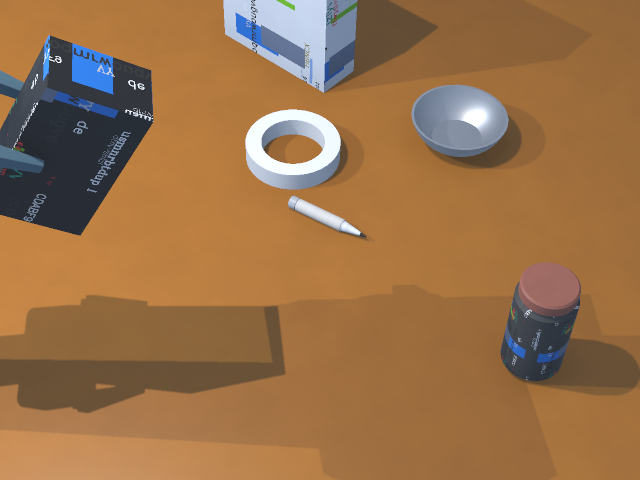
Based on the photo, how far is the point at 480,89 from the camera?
1379 mm

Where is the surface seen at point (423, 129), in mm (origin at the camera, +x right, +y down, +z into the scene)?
(126, -135, 1364)

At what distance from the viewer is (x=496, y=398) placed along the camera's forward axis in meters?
1.12

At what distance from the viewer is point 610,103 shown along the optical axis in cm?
142.3

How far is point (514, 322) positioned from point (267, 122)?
0.43 m

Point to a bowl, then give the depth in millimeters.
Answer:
[459,120], 1390 millimeters

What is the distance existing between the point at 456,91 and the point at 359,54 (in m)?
0.16

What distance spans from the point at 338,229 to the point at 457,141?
8.29 inches

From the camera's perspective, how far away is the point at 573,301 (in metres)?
1.05

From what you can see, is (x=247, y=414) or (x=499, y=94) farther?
(x=499, y=94)

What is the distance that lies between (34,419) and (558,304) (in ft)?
1.70

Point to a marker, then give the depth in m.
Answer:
[322, 216], 1.265 m

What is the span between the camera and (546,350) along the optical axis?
109.0 cm

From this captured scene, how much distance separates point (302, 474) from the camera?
106.0 cm

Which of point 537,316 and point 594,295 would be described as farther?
point 594,295

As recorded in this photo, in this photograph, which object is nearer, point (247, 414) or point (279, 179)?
point (247, 414)

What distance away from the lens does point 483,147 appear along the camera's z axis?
1310mm

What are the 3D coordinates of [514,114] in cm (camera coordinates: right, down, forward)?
(24.5, -15.8, 140.5)

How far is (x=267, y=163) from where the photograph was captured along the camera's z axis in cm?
130.4
